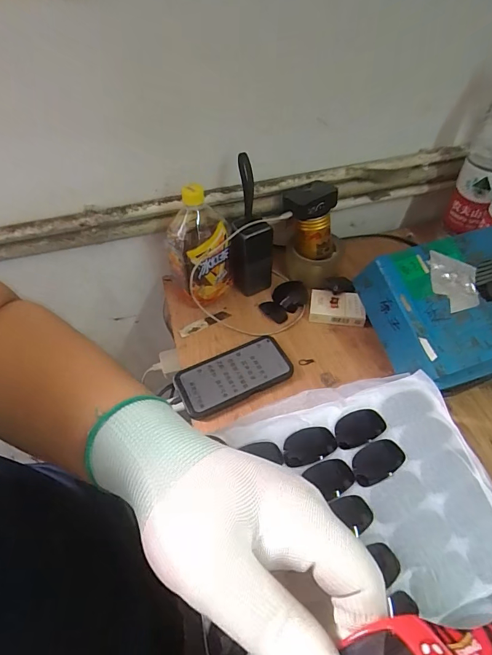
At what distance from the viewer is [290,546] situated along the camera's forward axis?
0.160 metres

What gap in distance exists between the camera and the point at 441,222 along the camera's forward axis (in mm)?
742

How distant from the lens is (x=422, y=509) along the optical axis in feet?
1.128

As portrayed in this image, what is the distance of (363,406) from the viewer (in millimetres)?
406

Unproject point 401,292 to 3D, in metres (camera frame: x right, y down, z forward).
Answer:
(0.205, -0.046, 0.503)

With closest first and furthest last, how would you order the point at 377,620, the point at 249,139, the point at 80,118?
the point at 377,620 < the point at 80,118 < the point at 249,139

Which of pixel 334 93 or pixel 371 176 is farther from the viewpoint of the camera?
pixel 371 176

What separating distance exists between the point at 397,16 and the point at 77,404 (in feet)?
1.491

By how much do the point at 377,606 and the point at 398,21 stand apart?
1.606 ft

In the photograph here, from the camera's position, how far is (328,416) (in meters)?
0.398

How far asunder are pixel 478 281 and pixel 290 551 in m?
0.503

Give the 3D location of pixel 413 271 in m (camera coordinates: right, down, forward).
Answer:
(0.228, -0.076, 0.520)

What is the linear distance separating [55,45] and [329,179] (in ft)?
1.435

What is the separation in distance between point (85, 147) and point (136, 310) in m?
0.350

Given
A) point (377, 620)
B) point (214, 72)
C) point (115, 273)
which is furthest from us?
point (115, 273)

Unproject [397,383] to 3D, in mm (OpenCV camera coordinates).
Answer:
(171, 63, 433)

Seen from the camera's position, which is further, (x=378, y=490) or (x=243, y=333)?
(x=243, y=333)

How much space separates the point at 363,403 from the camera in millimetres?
409

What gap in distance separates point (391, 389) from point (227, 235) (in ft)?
1.067

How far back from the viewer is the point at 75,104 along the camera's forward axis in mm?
431

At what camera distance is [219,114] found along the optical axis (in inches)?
20.59

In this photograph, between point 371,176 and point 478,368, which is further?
point 371,176

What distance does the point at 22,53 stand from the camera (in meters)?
0.396
